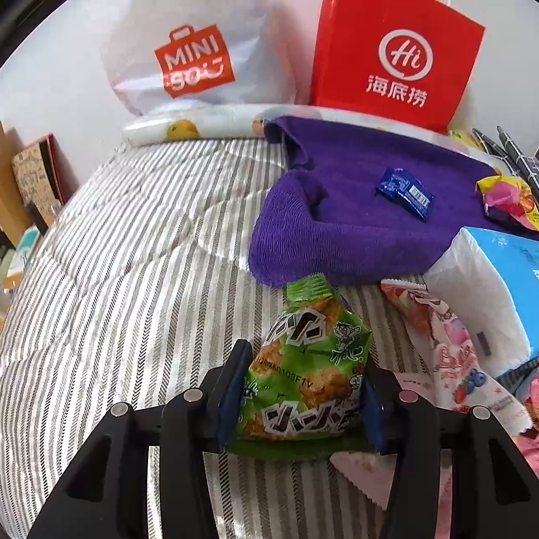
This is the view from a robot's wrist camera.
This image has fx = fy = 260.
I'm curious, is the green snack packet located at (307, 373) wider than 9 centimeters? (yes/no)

no

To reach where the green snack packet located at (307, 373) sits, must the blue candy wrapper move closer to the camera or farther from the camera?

closer

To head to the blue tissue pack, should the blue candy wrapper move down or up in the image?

down

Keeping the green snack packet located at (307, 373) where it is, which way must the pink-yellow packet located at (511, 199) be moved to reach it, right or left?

left

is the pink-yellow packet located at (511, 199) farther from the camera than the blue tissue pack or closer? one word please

farther

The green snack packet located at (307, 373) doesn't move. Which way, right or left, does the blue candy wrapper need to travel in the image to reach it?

left

